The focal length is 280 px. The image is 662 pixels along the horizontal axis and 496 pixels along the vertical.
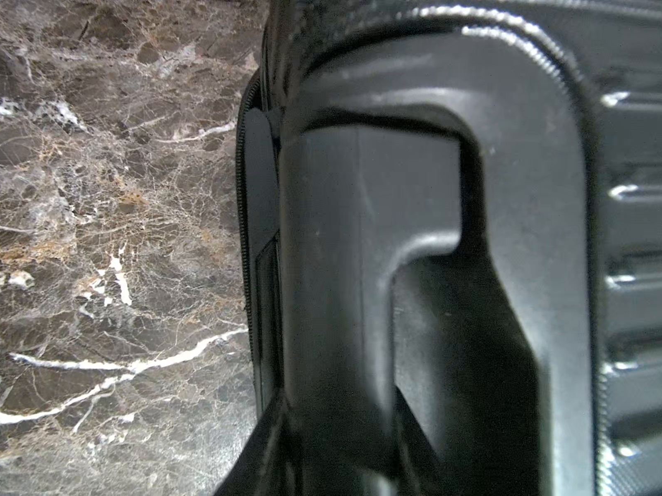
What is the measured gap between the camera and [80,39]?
22.8 centimetres

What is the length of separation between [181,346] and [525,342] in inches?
10.16

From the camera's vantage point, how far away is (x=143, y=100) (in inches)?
9.33

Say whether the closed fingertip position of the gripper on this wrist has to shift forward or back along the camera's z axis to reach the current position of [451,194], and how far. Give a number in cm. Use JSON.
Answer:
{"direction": "back", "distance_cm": 3.1}

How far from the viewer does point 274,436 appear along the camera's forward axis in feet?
0.23

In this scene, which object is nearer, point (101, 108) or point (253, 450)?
point (253, 450)

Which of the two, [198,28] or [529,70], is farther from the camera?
[198,28]

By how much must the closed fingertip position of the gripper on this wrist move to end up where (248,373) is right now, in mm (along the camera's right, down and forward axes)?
(-77, 58, 161)

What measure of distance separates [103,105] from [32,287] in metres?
0.15

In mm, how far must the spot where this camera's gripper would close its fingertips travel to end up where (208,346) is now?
193

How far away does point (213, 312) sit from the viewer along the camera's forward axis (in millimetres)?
251

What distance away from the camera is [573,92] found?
2.54 inches

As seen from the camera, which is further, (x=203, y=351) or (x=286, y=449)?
(x=203, y=351)

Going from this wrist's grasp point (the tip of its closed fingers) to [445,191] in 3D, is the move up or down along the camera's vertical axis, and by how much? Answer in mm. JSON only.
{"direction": "up", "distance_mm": 61}

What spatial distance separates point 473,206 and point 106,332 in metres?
0.29

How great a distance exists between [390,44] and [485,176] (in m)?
0.04

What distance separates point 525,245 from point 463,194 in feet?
0.07

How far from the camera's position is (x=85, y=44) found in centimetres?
22.8

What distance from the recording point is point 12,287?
22.3 cm

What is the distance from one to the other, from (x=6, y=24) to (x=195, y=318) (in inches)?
10.45

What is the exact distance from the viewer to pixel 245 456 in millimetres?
66

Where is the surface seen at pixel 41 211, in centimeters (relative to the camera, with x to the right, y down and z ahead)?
(-23.3, -2.8, 22.6)

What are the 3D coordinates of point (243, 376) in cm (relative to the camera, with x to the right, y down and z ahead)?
(-7.9, 10.9, 25.7)

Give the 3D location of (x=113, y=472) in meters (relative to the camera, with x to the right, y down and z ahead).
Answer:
(-0.183, 0.177, 0.240)

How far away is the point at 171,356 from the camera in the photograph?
0.25 m
